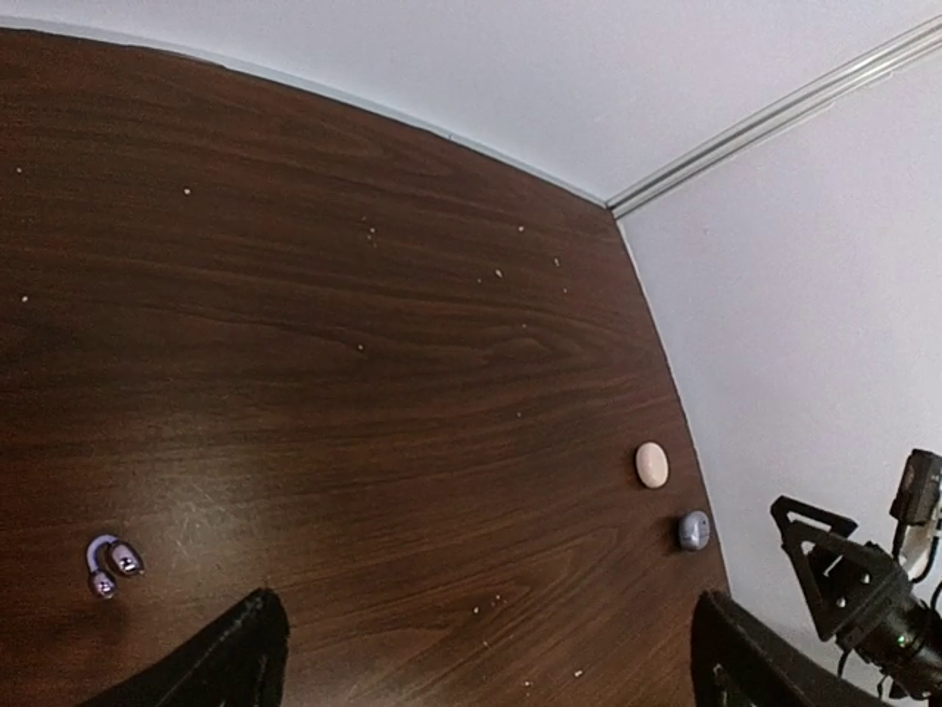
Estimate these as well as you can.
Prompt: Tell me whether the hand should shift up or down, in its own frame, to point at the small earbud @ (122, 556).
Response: Down

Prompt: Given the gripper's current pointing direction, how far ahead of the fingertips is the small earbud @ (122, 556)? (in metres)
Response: 0.054m

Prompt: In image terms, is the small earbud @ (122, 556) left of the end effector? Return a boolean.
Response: True

